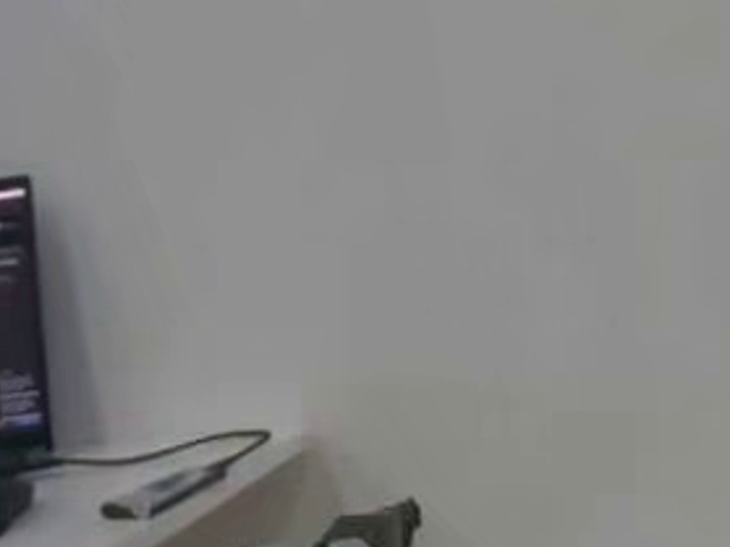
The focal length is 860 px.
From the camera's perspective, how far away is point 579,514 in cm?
71.6

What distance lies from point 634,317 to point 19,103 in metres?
0.603

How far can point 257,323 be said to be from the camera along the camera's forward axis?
2.666 ft

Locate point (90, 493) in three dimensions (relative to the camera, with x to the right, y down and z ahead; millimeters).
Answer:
(-196, 162, 683)

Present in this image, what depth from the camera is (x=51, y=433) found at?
2.834 ft

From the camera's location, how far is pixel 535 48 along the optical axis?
28.05 inches

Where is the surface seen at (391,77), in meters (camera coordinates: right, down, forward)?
(0.026, -0.168, 0.759)

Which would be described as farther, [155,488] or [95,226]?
[95,226]

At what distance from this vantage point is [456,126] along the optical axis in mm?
740

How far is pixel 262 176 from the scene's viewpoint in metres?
0.805

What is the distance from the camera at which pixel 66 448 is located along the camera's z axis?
34.49 inches

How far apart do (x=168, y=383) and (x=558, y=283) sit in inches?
14.76

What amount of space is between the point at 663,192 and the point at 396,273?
240 mm

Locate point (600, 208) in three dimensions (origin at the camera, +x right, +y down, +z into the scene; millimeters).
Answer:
(196, -55, 698)

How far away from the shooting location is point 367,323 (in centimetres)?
77.6

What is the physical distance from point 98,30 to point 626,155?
49.5cm

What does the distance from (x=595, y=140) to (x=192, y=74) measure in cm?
36.7

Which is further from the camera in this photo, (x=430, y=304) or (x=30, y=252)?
(x=30, y=252)

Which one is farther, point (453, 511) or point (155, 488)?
point (453, 511)

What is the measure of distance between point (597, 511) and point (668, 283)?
0.674 ft

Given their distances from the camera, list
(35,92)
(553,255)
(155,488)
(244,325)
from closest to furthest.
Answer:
(155,488)
(553,255)
(244,325)
(35,92)

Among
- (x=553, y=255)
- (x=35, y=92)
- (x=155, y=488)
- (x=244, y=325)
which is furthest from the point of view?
(x=35, y=92)

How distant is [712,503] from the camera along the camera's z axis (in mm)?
675
